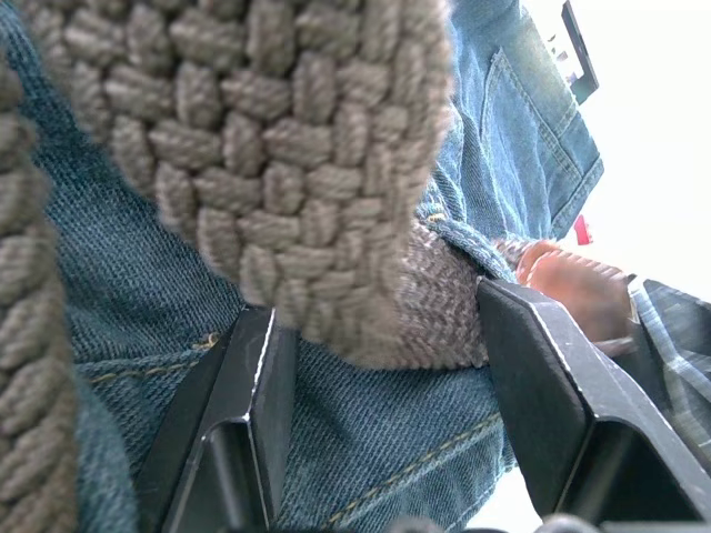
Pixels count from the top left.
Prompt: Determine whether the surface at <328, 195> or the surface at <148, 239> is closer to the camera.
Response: surface at <328, 195>

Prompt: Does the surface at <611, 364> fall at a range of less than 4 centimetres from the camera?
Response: No

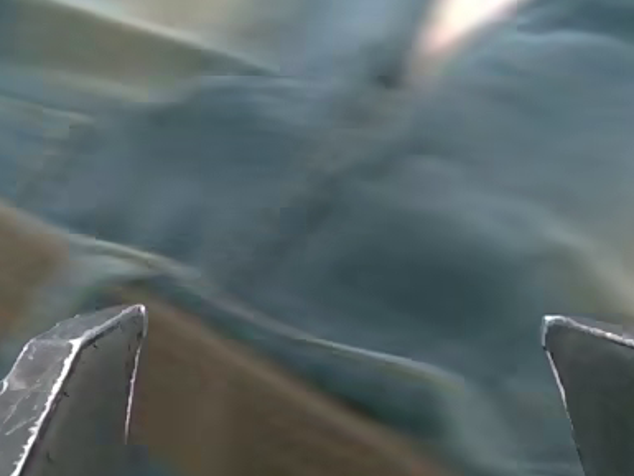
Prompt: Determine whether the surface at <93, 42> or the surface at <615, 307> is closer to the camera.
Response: surface at <615, 307>

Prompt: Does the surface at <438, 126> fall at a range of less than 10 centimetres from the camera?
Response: No

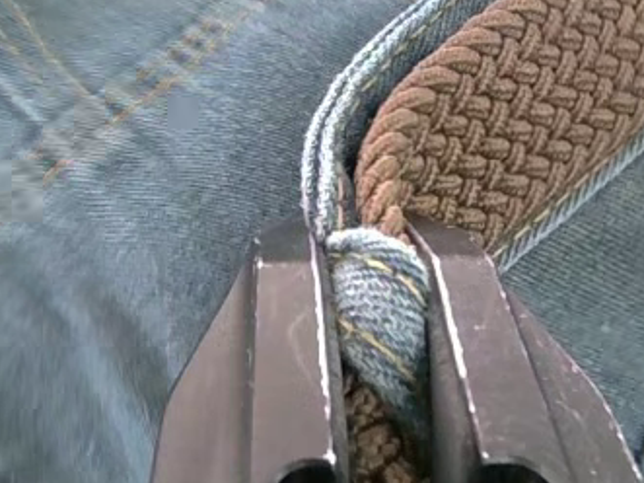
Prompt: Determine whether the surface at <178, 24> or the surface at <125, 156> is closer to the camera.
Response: surface at <125, 156>

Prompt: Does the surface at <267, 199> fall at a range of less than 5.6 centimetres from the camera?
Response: No

